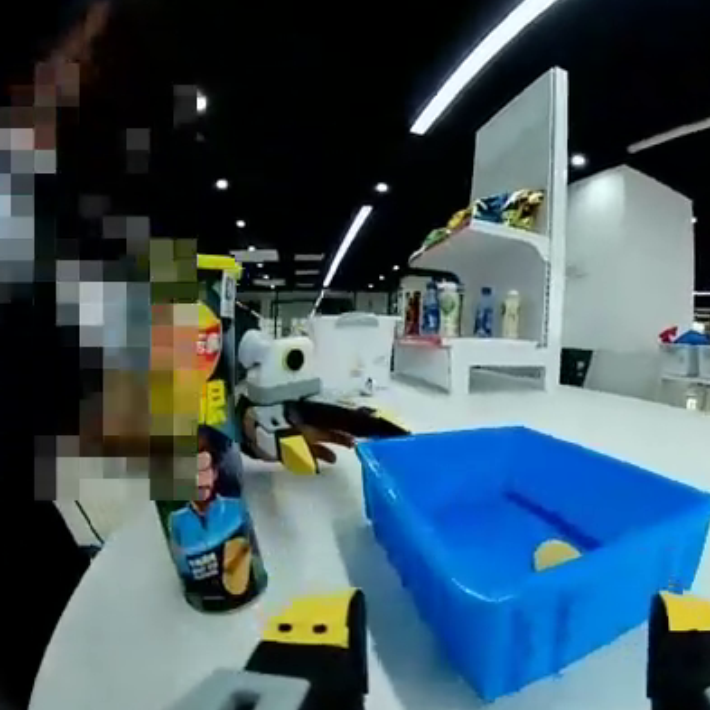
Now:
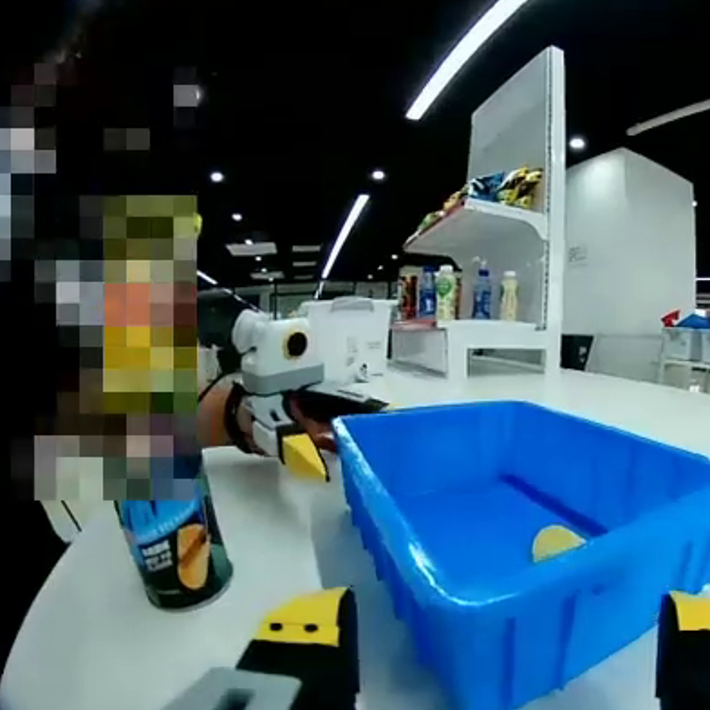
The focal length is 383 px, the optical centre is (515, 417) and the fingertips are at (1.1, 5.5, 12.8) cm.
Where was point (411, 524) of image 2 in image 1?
[429, 535]
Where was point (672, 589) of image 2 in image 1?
[661, 590]
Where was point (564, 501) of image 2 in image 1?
[563, 517]
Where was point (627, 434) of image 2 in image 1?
[619, 461]
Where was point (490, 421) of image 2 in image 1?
[495, 445]
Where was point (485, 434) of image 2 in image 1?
[491, 456]
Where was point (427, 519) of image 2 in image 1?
[443, 531]
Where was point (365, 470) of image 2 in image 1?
[387, 488]
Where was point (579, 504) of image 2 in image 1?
[576, 521]
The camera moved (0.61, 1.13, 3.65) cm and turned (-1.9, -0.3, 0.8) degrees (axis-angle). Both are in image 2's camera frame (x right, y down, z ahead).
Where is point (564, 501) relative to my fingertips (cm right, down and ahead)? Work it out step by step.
In image 1: (563, 517)
Lens distortion: small
With the camera's turn undone = (563, 517) rotated by (1.9, 0.3, -0.8) degrees = (566, 503)
Shift in x = 566 - 564 = 2 px, too small to triangulate
Depth ≈ 29.2 cm
Right of the camera ≈ 3.8 cm
Down from the camera ≈ 6.6 cm
Offset = (right, down, depth) - fingertips = (3.8, 6.6, 29.2) - (1.1, 5.5, 12.8) = (2.7, 1.1, 16.4) cm
Would closing now pinch that exact spot? no
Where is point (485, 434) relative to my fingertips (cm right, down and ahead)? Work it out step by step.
In image 1: (491, 456)
Lens distortion: small
With the camera's turn undone = (491, 456) rotated by (1.9, 0.3, -0.8) degrees = (494, 444)
Shift in y = 444 - 434 = 10 px
Pixels from centre = 444 - 417 = 27 px
Depth = (focal length * move down - pixels from centre * move ahead) / shift = (383 * 1.13 - 27 * 3.65) / 10 = (432.79 - 98.55) / 10 = 334.24 / 10 = 33.4 cm
Right of the camera = (x - centre x) * depth / focal length = (485 - 515) * 33.4 / 383 = -2.6 cm
Down from the camera = (y - centre y) * depth / focal length = (434 - 417) * 33.4 / 383 = 1.5 cm
Offset = (right, down, depth) - fingertips = (-2.6, 1.5, 33.4) - (1.1, 5.5, 12.8) = (-3.7, -4.0, 20.6) cm
Would closing now pinch that exact spot? no
